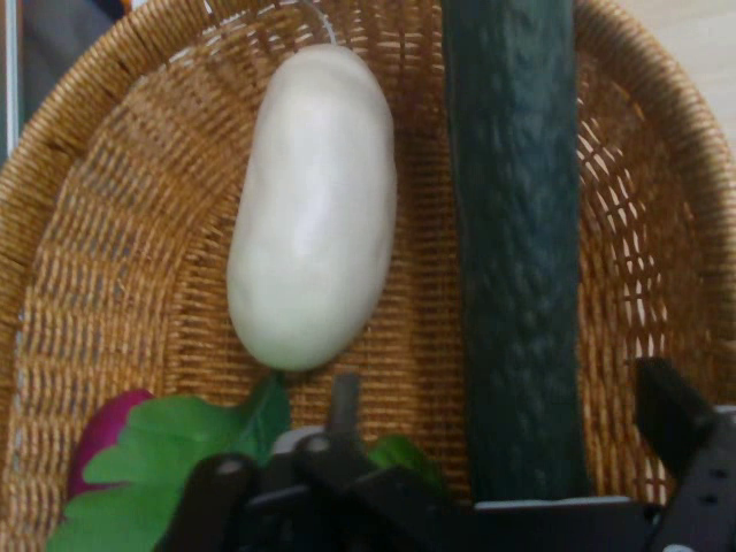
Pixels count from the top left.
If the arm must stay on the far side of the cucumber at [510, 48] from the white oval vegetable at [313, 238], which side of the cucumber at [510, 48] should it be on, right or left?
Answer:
Right.
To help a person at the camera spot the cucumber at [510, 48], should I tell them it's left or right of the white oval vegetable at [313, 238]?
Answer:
Right.
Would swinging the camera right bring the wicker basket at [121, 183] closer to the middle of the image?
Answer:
No.
